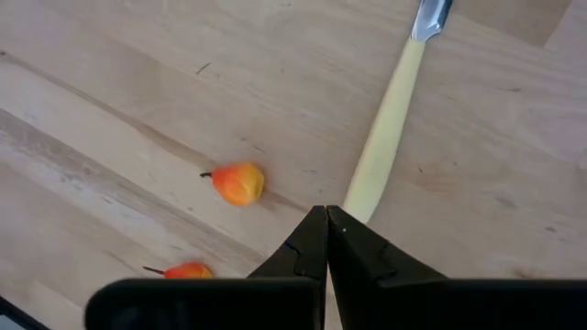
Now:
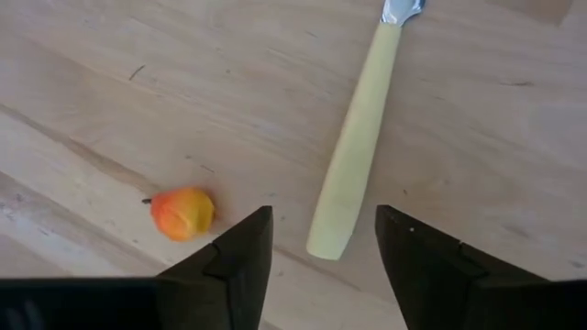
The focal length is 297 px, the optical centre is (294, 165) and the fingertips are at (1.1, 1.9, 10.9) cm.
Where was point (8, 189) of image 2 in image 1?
[78, 163]
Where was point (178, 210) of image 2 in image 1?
[242, 180]
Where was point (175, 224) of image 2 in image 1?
[238, 192]
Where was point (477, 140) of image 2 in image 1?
[479, 132]
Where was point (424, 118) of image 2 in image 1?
[438, 114]
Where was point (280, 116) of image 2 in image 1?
[323, 108]
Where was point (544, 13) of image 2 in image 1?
[532, 37]
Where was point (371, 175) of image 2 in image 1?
[395, 157]
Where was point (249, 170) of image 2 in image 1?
[295, 150]
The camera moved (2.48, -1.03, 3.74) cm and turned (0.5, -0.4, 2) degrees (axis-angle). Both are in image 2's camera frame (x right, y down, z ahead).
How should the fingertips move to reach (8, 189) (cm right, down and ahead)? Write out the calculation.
Match in image 1: (78, 163)
Lens distortion: small
With the camera's turn undone = (78, 163) rotated by (-0.5, 0.4, -2) degrees = (81, 173)
Parallax in x = 81 - 8 = 73 px
Pixels from centre = 81 - 294 = -213 px
Depth = (focal length · move right - pixels from centre · move ahead) / parallax = (297 · 2.48 - (-213) · 3.74) / 73 = (736.56 - (-796.62)) / 73 = 1533.18 / 73 = 21.0 cm
Right of the camera ≈ -20.6 cm
Down from the camera ≈ 1.7 cm
From the fingertips = (right, down, depth) - fingertips = (-20.6, 1.7, 21.0) - (1.1, 1.9, 10.9) = (-21.7, -0.2, 10.1) cm
Between the fingers? no
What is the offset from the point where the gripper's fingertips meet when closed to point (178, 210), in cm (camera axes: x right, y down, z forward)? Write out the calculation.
Match in image 1: (242, 180)
Lens distortion: small
With the camera's turn undone = (242, 180) rotated by (-0.5, 0.4, -2) degrees = (245, 184)
Parallax in x = 245 - 178 = 67 px
Pixels from centre = 245 - 294 = -49 px
Depth = (focal length · move right - pixels from centre · move ahead) / parallax = (297 · 2.48 - (-49) · 3.74) / 67 = (736.56 - (-183.26)) / 67 = 919.82 / 67 = 13.7 cm
Right of the camera = (x - centre x) · depth / focal length = (178 - 294) · 13.7 / 297 = -5.4 cm
Down from the camera = (y - centre y) · depth / focal length = (210 - 165) · 13.7 / 297 = 2.1 cm
From the fingertips = (right, down, depth) - fingertips = (-5.4, 2.1, 13.7) - (1.1, 1.9, 10.9) = (-6.5, 0.2, 2.8) cm
Between the fingers? no
